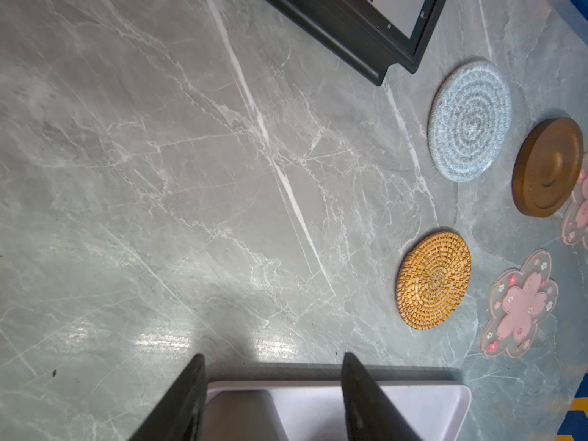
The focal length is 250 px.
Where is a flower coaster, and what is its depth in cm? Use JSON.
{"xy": [522, 302], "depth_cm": 35.4}
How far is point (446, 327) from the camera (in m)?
0.315
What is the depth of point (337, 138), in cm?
21.4
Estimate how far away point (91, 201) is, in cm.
16.7
